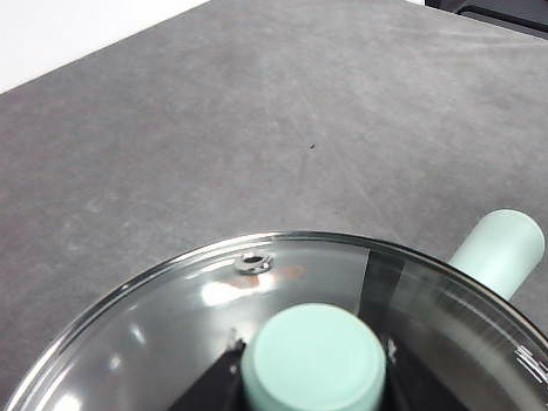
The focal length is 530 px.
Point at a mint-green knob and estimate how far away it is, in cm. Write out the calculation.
Position in the image: (312, 364)
Opposite edges: (243, 377), (383, 377)
Apparent span = 383 − 243 = 140 px
True span ≈ 2.7 cm
Depth = focal length × true span ÷ apparent span = 530 × 2.7 ÷ 140 = 10.2 cm
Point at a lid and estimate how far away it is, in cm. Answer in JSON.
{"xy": [135, 350], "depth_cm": 16.0}
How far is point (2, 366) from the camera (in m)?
0.31
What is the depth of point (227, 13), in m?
0.68
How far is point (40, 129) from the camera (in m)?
0.48
